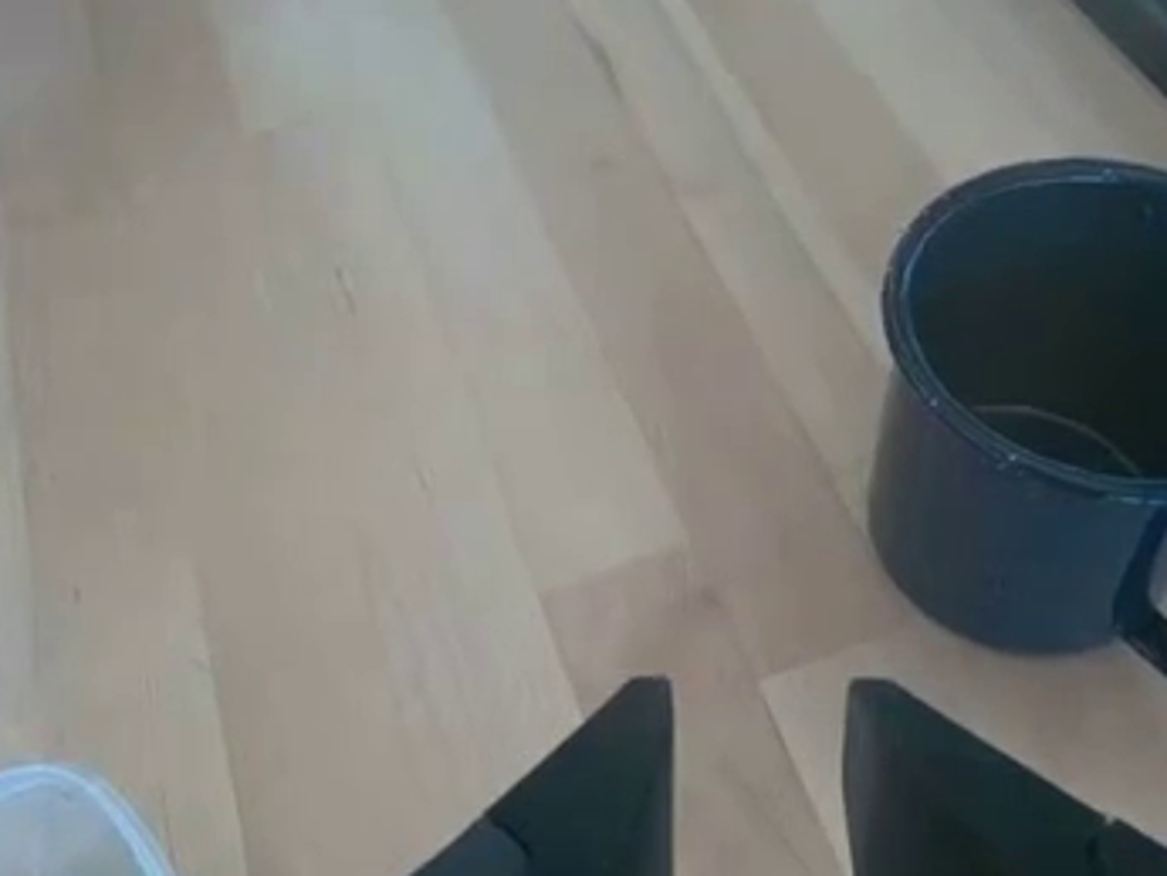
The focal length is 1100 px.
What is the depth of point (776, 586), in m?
0.32
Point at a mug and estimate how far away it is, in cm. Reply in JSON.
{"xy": [1111, 410], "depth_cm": 31.6}
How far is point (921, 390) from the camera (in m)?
0.25
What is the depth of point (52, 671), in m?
0.31
